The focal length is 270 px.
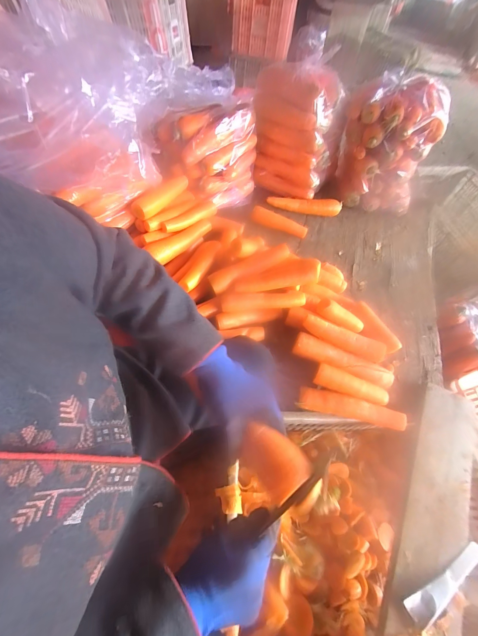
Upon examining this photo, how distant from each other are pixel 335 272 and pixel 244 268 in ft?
0.82

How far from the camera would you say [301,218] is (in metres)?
0.84

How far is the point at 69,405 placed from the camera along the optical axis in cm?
19.9

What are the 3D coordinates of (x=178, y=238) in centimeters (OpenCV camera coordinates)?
(-15.1, -19.7, 67.2)

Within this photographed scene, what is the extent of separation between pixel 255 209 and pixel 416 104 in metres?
0.46

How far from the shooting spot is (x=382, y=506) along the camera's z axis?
1.801 feet

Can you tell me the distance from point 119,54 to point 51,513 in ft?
2.19

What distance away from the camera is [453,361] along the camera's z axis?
76.8cm

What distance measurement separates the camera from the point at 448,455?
1.635 ft

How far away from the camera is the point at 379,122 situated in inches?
27.48

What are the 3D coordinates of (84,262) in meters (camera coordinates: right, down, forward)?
(-0.145, -0.052, 0.257)

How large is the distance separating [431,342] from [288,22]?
2166 mm

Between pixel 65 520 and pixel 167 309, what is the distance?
208mm

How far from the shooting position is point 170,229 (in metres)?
0.67

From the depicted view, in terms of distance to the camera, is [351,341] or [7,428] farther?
[351,341]

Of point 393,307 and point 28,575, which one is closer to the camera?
point 28,575

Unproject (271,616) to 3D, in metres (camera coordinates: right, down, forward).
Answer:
(0.047, 0.438, 0.398)

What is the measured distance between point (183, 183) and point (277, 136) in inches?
13.02

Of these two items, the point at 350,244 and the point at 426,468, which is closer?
the point at 426,468

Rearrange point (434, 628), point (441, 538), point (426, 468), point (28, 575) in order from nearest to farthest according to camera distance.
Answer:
1. point (28, 575)
2. point (434, 628)
3. point (441, 538)
4. point (426, 468)

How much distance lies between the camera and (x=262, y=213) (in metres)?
0.80

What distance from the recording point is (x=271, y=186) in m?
0.91

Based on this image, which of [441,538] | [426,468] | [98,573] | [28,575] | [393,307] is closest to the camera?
[28,575]
